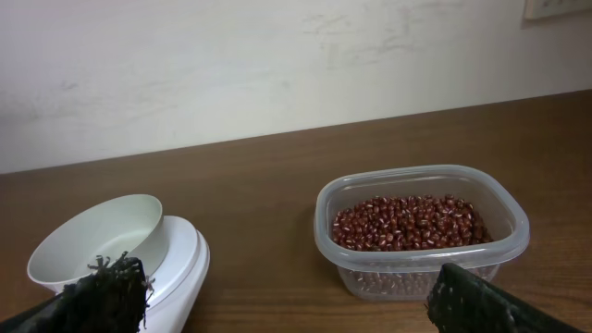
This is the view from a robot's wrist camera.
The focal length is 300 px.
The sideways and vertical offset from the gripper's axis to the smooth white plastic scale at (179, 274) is 11.0 cm to the left and 14.2 cm down.
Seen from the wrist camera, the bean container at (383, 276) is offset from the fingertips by 6.9 cm to the right.
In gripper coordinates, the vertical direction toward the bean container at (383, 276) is down.
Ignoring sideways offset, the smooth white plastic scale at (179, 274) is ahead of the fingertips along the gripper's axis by 14.5 cm.
